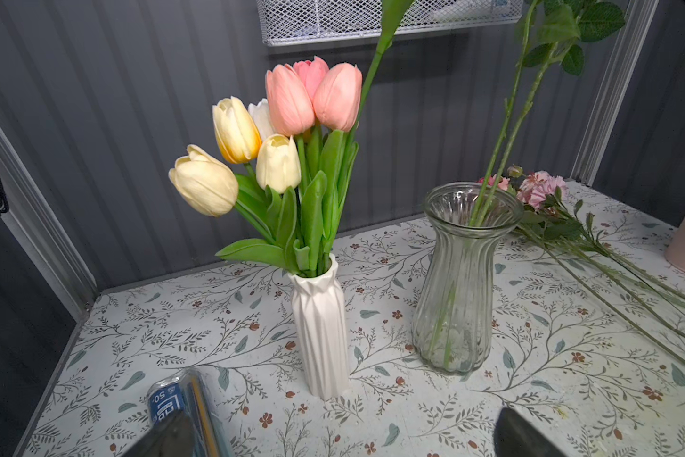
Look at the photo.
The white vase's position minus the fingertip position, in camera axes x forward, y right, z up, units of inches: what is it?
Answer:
(8.8, -0.8, -0.5)
